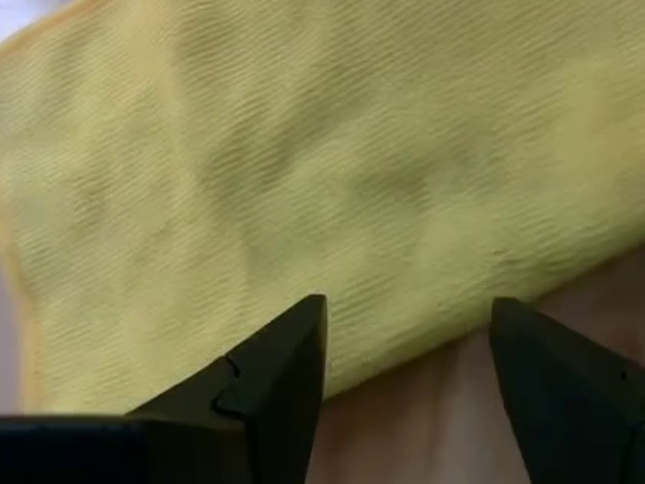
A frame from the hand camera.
The image puts the surface at (x=384, y=294) at a depth of 12.8 cm.
In this image, the depth of the surface at (x=555, y=472) is roughly 7.5 cm.
For the surface at (x=360, y=79) versus the surface at (x=48, y=229), closer to the camera is the surface at (x=360, y=79).
Going straight from the surface at (x=360, y=79) to the surface at (x=307, y=411) covers 9.0 cm.
Measured from the camera, the closer of the surface at (x=363, y=277) and the surface at (x=307, y=411) is the surface at (x=307, y=411).
The image puts the surface at (x=327, y=211) at a depth of 13.6 cm.
The surface at (x=327, y=211) lies at a distance from the surface at (x=384, y=294) of about 2.7 cm.
